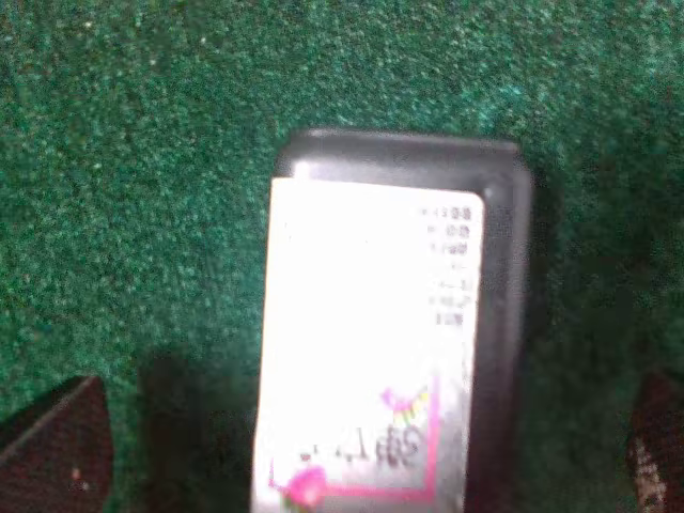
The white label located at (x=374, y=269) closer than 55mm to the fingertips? yes
